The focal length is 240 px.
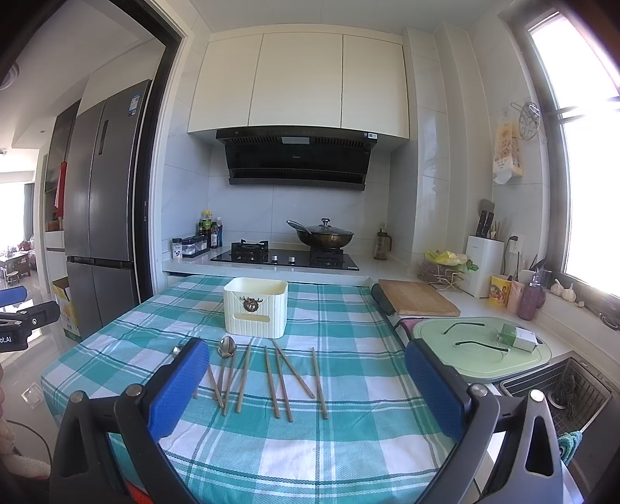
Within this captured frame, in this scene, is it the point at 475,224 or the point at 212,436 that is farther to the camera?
the point at 475,224

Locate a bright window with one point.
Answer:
(581, 154)

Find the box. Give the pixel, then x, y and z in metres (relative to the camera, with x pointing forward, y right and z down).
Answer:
(255, 306), at (0.583, -0.126, 0.095)

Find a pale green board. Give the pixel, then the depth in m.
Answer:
[484, 349], 0.396 m

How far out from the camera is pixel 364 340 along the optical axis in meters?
0.613

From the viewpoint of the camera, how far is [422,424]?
305mm

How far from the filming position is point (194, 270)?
1.077m

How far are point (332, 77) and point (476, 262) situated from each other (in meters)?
1.197

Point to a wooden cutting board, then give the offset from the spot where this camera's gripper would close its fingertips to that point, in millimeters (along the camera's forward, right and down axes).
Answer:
(419,298), offset (598, 375, 65)

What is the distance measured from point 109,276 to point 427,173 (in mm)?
1835

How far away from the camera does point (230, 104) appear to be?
106.4 centimetres

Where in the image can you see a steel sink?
(561, 392)

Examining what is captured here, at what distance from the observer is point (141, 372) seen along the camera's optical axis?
384 mm

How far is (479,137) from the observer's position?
2.568 feet

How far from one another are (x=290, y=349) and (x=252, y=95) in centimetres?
128.6

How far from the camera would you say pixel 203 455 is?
9.28 inches

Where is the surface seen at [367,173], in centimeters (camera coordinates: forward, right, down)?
(149.0, 42.0, -63.9)

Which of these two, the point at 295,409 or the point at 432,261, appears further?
the point at 432,261

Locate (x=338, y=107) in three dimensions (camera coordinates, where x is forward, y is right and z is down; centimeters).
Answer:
(105.8, 17.2, -86.2)

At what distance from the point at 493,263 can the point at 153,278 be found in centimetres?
157.2

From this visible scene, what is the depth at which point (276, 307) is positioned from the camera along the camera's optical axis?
1.921 ft
